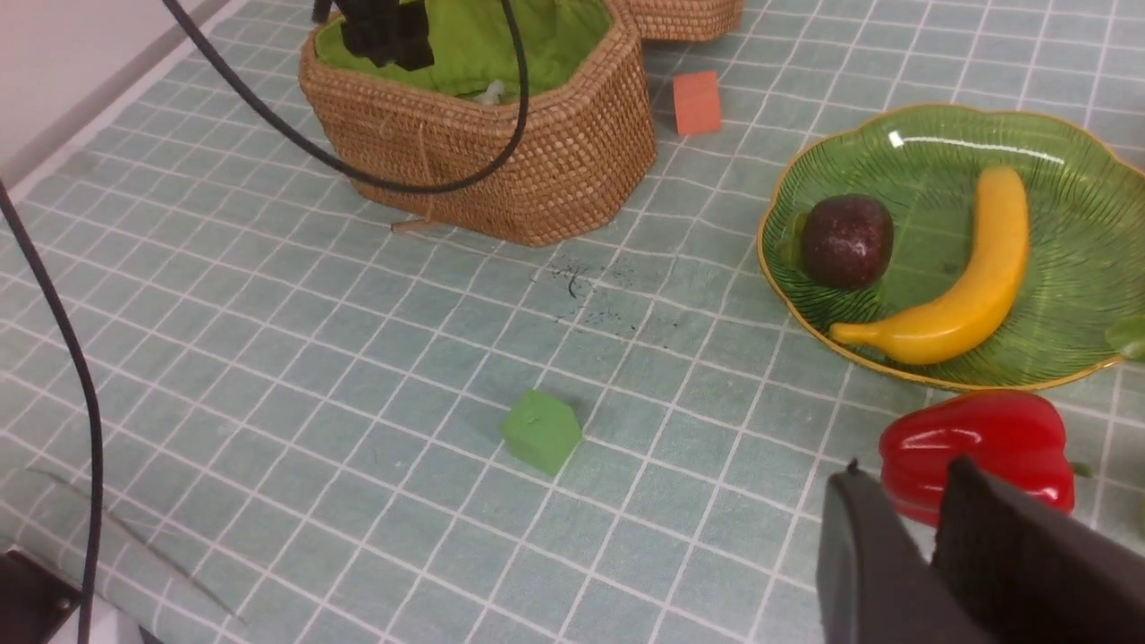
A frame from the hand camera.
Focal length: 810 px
Question: In a mirrored, selfie-style preview of this shot, which way from the small green block located at (538, 427) is the banana: right or left?
Answer: left

Question: If I tell you to grab whichever is farther left in the image, which do you take, the banana or the small green block located at (538, 427)?
Answer: the small green block

